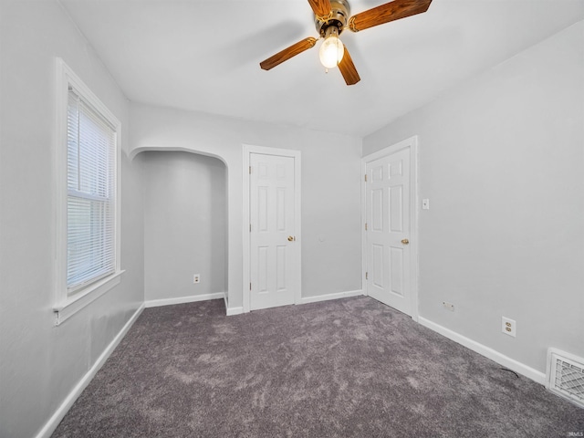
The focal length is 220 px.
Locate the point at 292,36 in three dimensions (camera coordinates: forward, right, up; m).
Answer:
(1.55, 0.00, 1.27)

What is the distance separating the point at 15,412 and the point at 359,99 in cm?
323

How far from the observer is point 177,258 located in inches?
126

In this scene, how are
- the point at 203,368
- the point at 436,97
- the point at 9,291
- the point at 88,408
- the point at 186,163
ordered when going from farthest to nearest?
the point at 186,163
the point at 436,97
the point at 203,368
the point at 88,408
the point at 9,291

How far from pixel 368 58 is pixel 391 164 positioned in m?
1.44

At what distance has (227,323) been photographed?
2547 mm

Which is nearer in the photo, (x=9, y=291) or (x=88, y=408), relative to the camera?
(x=9, y=291)

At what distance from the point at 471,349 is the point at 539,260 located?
3.20 feet

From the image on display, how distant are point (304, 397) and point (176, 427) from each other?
0.77 metres

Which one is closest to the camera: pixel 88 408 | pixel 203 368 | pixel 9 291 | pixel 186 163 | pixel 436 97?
pixel 9 291

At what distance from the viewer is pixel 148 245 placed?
121 inches

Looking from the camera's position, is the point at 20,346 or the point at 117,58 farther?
the point at 117,58

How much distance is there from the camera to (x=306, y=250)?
3.16 metres

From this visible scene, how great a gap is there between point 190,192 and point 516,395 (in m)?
3.79

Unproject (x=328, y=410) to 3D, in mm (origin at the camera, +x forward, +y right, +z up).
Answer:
(1384, 222, -1180)

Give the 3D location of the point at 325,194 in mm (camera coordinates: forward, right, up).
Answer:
(3256, 484, 351)

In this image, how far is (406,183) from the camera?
2.69m

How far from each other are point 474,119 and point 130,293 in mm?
3892

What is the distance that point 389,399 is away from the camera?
147cm

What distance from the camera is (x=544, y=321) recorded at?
1603mm

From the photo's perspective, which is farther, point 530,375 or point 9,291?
point 530,375

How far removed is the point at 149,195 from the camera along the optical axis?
307 cm

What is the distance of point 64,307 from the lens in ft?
4.29
